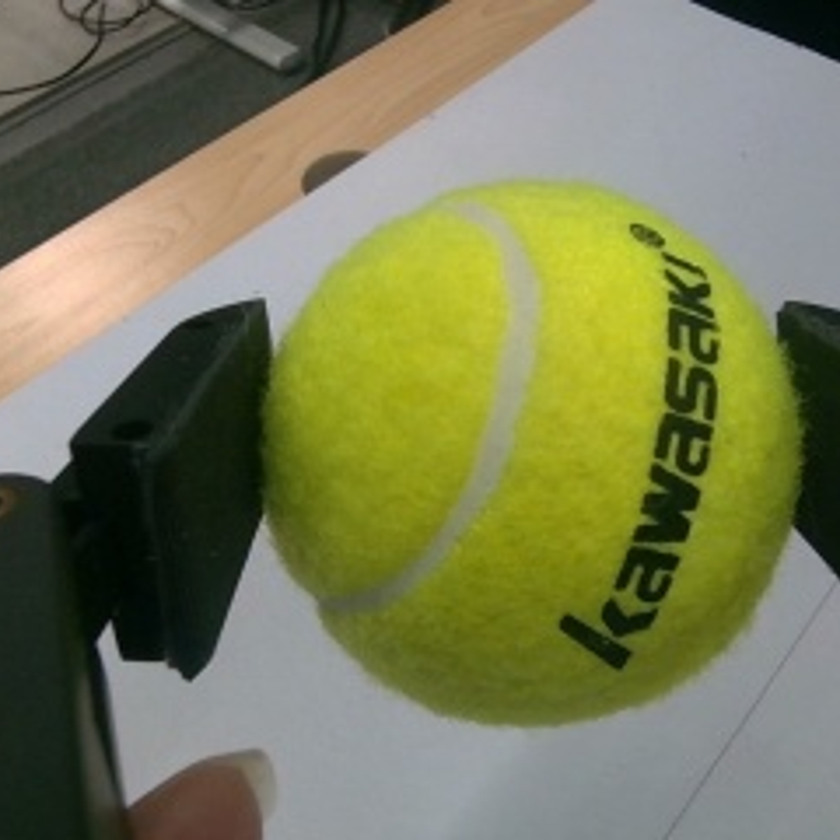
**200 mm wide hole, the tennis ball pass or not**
yes

